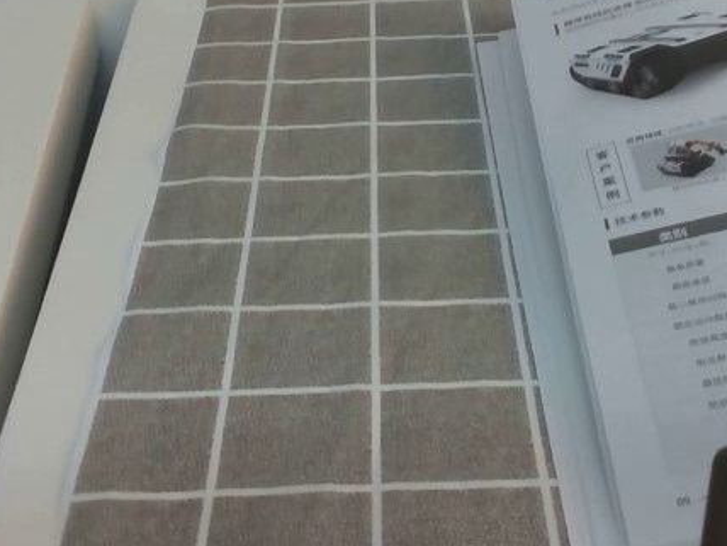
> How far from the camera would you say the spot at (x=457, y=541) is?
11.0 in
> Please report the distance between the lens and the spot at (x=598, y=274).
13.9 in
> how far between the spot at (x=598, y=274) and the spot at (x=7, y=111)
11.3 in
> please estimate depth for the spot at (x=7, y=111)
18.9 in
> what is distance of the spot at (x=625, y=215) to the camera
14.4 in
